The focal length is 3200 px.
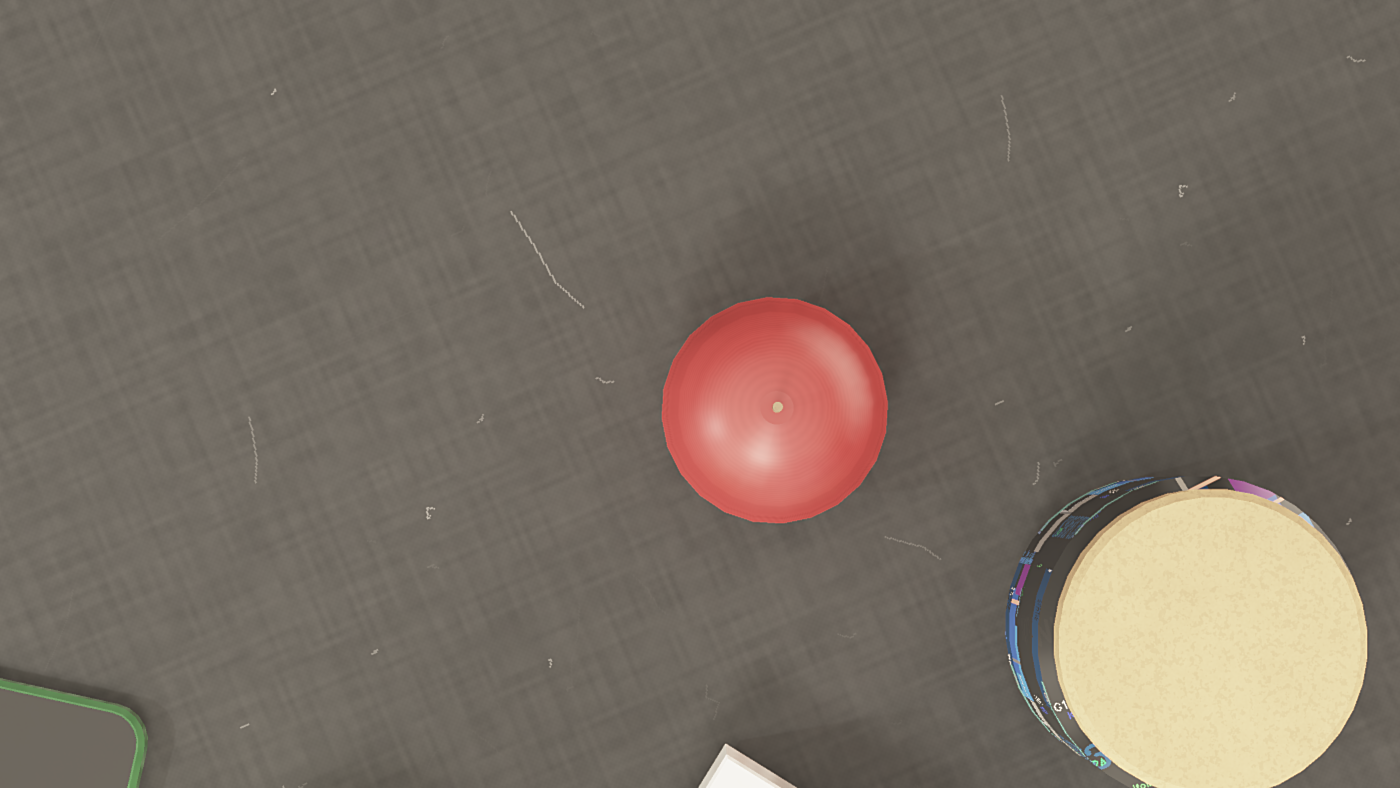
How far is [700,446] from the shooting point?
83.5cm

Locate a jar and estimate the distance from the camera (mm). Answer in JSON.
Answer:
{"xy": [1187, 633], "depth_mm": 772}

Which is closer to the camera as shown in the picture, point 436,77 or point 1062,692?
point 1062,692

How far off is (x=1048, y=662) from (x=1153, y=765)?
38 mm

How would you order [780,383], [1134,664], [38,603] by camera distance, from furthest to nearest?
1. [38,603]
2. [780,383]
3. [1134,664]

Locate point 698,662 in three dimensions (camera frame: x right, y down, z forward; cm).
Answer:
(0.0, 7.4, 88.1)

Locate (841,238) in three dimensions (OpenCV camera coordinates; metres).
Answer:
(0.039, -0.043, 0.885)

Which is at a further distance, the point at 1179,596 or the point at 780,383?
the point at 780,383

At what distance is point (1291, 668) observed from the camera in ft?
2.531

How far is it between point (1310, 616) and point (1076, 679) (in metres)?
0.058

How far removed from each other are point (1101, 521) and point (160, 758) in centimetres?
27.2

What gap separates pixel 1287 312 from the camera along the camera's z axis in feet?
2.900

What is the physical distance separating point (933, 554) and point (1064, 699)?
0.102m

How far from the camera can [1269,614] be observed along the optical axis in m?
0.772

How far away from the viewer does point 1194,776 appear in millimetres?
771

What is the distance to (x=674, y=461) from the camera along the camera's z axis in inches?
34.75

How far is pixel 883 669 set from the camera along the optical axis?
2.890ft

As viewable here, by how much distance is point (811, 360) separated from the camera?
83.1cm
